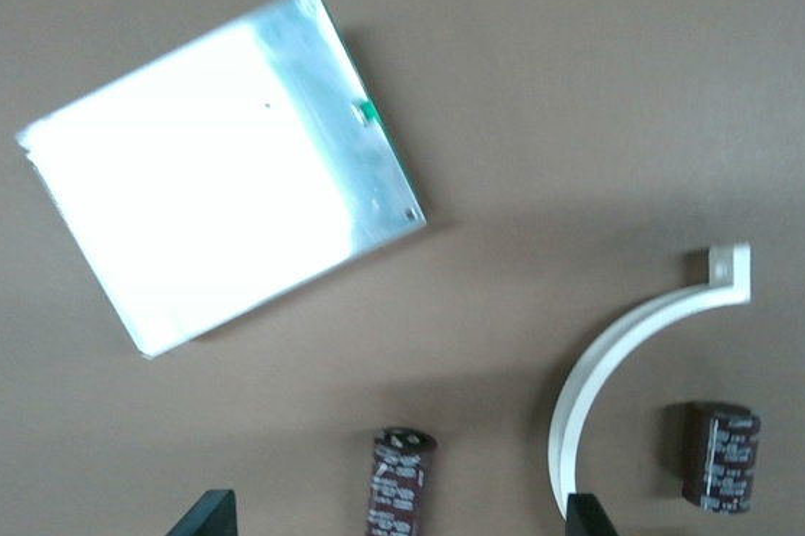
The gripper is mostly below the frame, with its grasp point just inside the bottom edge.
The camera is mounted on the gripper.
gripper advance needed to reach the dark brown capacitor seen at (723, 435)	0.091 m.
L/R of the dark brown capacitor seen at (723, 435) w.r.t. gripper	Right.
